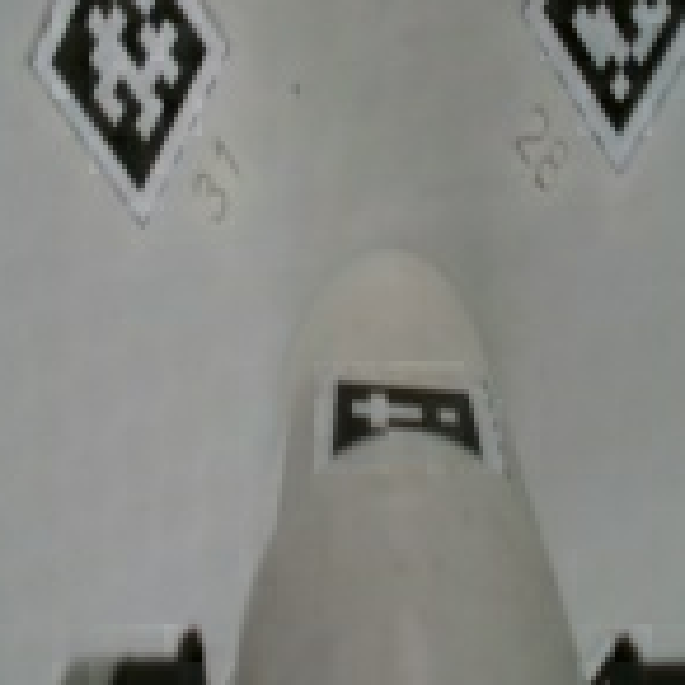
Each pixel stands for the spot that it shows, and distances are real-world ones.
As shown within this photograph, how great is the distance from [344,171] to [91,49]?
0.155 feet

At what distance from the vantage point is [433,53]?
134mm

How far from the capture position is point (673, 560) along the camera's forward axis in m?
0.150

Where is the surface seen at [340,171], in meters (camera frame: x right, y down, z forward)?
(0.000, -0.018, 0.138)

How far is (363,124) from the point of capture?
137 millimetres

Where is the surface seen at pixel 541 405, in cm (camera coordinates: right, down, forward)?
(3.9, 0.7, 14.5)

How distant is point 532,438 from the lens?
14.7cm

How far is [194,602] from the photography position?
153 millimetres

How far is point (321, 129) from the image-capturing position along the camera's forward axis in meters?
0.137

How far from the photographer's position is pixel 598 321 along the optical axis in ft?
0.468

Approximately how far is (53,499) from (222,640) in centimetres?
3.7

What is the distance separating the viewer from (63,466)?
148 millimetres

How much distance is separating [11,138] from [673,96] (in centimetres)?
12.2

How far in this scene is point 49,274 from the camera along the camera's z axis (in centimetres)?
14.1

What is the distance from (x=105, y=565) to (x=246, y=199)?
0.052 metres

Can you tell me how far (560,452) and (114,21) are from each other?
96mm

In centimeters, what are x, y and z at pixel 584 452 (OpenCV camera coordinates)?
(4.8, 1.2, 14.7)

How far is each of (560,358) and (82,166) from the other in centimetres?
9.3
